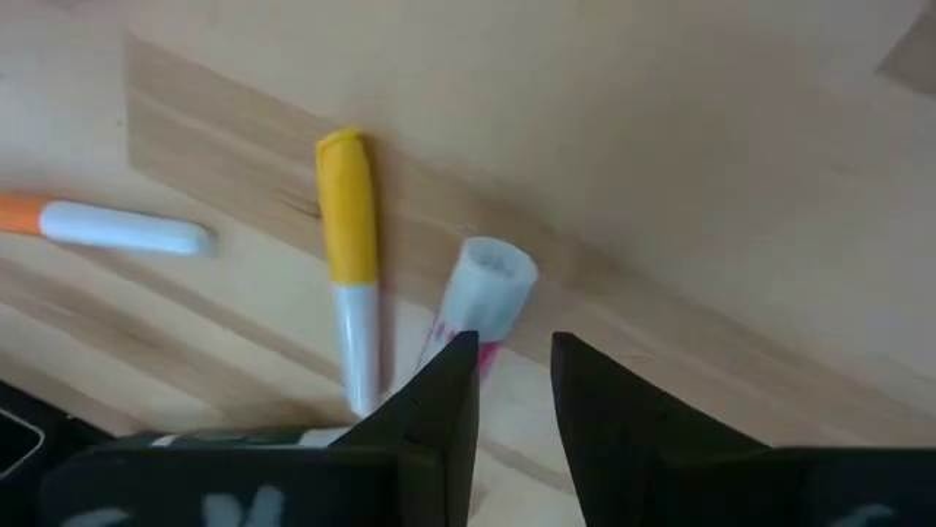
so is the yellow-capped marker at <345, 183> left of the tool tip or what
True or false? True
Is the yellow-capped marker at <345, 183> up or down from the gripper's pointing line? up
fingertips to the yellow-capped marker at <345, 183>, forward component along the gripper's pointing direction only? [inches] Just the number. 0.5
